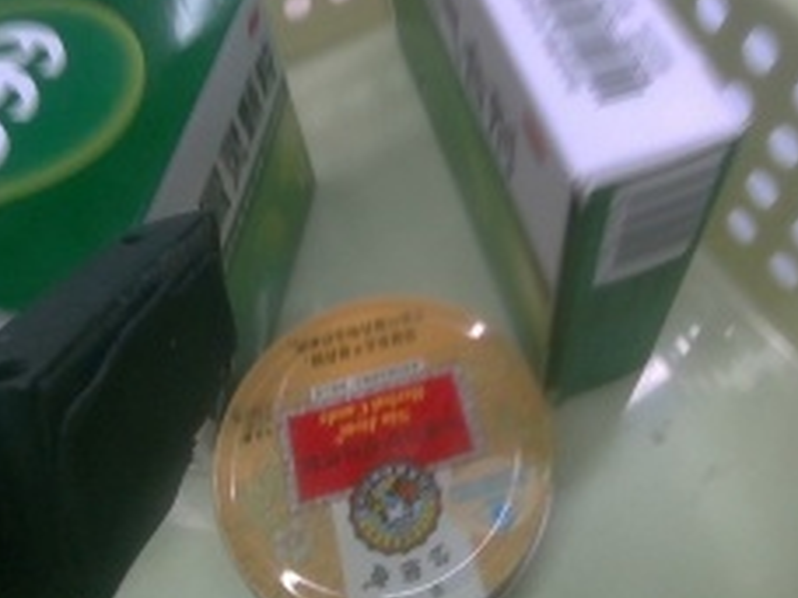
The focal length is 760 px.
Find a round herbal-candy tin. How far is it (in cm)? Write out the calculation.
Location: (386, 431)
Endpoints: (218, 454), (551, 454)
Apparent span = 551 - 218 = 333 px
Actual span ≈ 6.8 cm
Depth = focal length · actual span / apparent span = 760 · 6.8 / 333 = 15.5 cm
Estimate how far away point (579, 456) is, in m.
0.178
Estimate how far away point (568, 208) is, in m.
0.116
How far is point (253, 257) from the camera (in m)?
0.174
